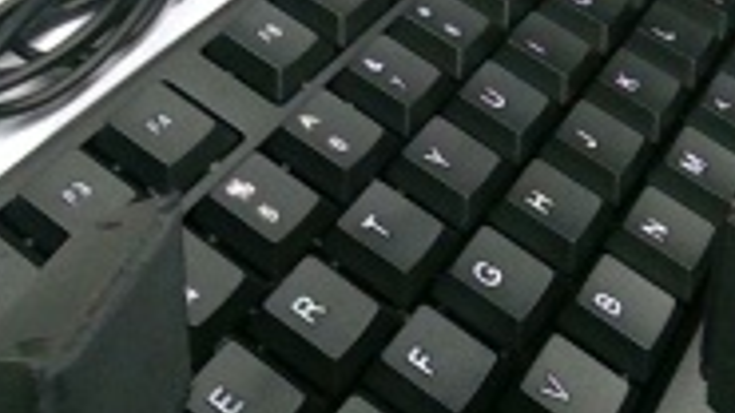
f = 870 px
Q1. Quick one: the surface at (355,129) or the surface at (69,403), which is farther out from the camera? Reply in plain English.
A1. The surface at (355,129) is further.

Q2. I want to know how far the surface at (637,25) is from the camera. Reply in plain English.
A2. Roughly 18.2 cm from the viewpoint.

Q3. At what distance from the camera does the surface at (673,315) appear? Reply in plain English.
A3. Depth: 14.5 cm.

Q4. For the log: distance between the surface at (637,25) and the surface at (29,228)? Reply in plain English.
A4. Roughly 12.7 cm.

Q5. the camera and the surface at (29,228) less than 20 cm apart?
A5. yep

